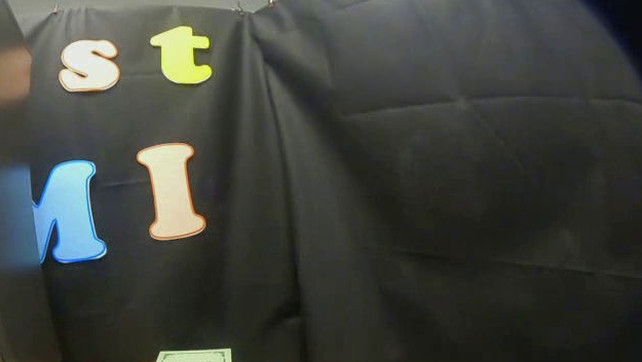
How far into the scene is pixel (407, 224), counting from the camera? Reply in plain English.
The depth at pixel (407, 224) is 70.5 cm.

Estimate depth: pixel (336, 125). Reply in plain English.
Pixel (336, 125) has a depth from the camera of 81.9 cm.

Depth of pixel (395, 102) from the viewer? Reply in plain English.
Looking through the camera, pixel (395, 102) is about 73.5 cm away.

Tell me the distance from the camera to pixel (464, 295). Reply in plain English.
Pixel (464, 295) lies at roughly 61.4 cm from the camera.

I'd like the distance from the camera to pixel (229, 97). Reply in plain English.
Pixel (229, 97) lies at roughly 97.5 cm from the camera.

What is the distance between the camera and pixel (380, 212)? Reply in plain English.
In camera coordinates, pixel (380, 212) has a depth of 74.2 cm.

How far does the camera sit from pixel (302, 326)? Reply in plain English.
The depth of pixel (302, 326) is 81.3 cm.

